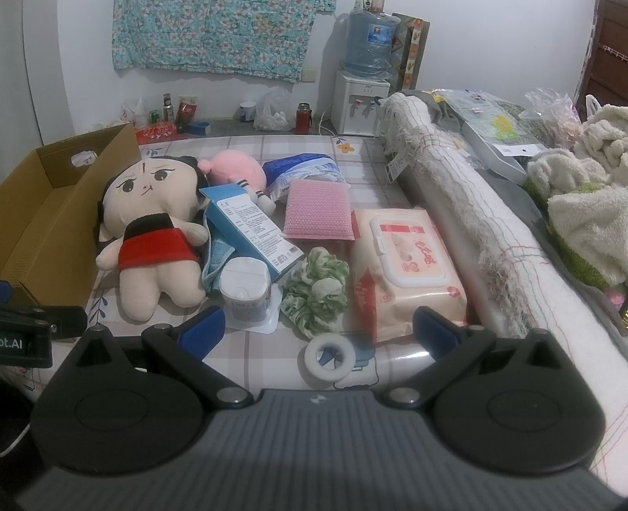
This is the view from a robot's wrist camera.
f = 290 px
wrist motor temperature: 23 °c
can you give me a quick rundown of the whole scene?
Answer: it's an indoor room with a cluttered surface covered in a checked cloth, holding soft toys, a pack of wipes, a ring-shaped white roll and other small items. there's a water dispenser against the back wall and a patterned curtain hanging nearby. on the right there's a fringed white fabric with some fluffy textiles piled past it.
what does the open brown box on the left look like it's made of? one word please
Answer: cardboard
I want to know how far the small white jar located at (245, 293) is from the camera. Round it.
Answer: 0.23 m
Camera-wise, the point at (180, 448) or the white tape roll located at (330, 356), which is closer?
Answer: The point at (180, 448)
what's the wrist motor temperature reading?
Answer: 23 °c
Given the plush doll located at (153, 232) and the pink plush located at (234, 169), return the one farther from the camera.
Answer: The pink plush
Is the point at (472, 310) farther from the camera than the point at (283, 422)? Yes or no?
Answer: Yes
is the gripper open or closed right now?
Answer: it's open, with a wide gap between the two blue-tipped fingers.
